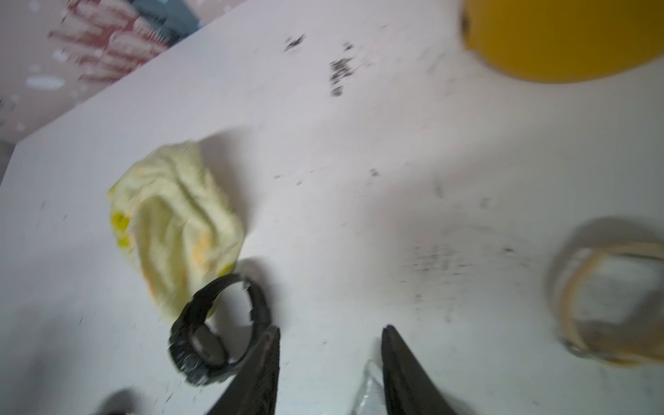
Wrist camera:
Suppose the chunky black watch @ (206, 369) stays put and the gripper edges left from the camera's view. Does the gap between them shrink?
yes
In a horizontally flipped print of this photo, which half, right or left, should you tell a friend to check for the part of the yellow cloth @ (178, 231)?
right
The yellow cloth @ (178, 231) would fall on which page of a book spread, left or right, if the image is printed as-is?
left
